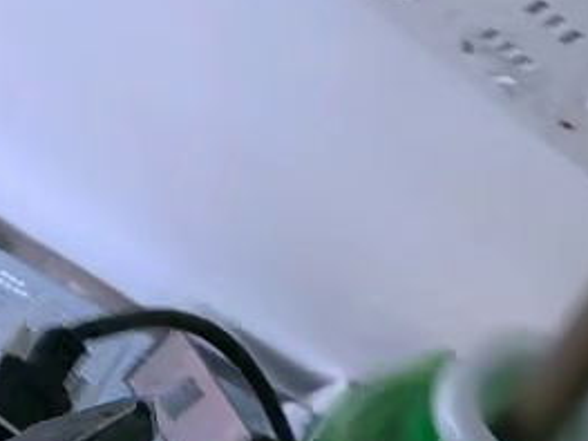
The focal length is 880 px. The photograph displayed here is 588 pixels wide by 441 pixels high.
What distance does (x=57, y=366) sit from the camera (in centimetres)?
20.7

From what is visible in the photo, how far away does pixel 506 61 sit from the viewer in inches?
10.04

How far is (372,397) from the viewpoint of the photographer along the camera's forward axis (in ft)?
0.444

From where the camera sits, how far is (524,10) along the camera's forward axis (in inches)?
9.25

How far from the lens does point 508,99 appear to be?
0.874 feet

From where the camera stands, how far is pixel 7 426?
178 mm

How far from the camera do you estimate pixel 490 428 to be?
0.104 m
